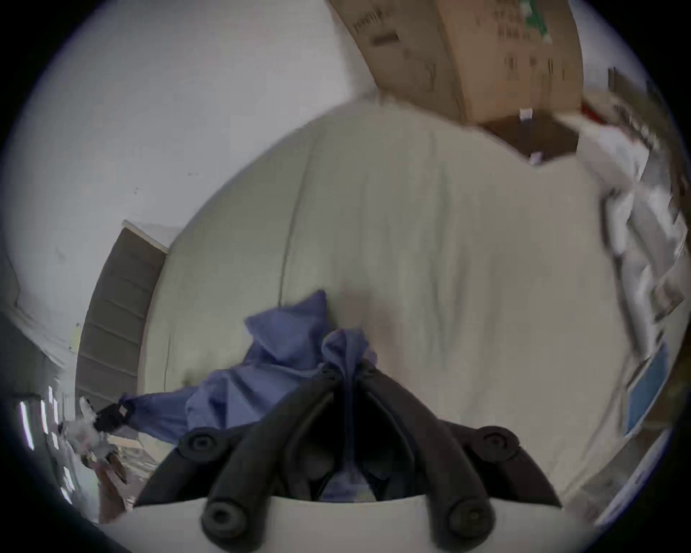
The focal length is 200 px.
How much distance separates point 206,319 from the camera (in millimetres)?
383

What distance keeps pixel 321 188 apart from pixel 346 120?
1.166 feet

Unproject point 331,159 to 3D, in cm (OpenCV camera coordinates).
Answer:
(-3.3, -27.8, 43.5)

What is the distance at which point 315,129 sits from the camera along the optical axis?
0.62 m

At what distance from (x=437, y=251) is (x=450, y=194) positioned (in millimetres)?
100

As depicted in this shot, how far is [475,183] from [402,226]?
5.40 inches

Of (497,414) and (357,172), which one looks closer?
(497,414)

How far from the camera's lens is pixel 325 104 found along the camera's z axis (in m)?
0.65

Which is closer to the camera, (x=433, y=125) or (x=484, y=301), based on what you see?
(x=484, y=301)

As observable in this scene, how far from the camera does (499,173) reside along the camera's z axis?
0.23 m

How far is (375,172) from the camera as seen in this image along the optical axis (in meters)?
0.34

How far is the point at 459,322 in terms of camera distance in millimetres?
186

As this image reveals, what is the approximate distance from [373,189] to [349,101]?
67.2 cm

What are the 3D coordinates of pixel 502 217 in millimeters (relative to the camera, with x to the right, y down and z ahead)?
(202, -76, 206)

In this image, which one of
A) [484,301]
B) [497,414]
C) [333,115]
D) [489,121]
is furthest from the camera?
[333,115]

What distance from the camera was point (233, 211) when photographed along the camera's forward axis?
1.896 ft

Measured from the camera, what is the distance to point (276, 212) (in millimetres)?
427

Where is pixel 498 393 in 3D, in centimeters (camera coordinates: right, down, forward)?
(14.7, 11.2, 13.8)

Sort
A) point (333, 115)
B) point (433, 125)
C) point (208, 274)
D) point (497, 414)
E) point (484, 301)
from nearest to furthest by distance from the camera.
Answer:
1. point (497, 414)
2. point (484, 301)
3. point (433, 125)
4. point (208, 274)
5. point (333, 115)

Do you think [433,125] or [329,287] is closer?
[329,287]

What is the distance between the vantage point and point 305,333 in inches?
9.35

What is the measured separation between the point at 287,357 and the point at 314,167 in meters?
0.43

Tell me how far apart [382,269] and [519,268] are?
6.61 inches
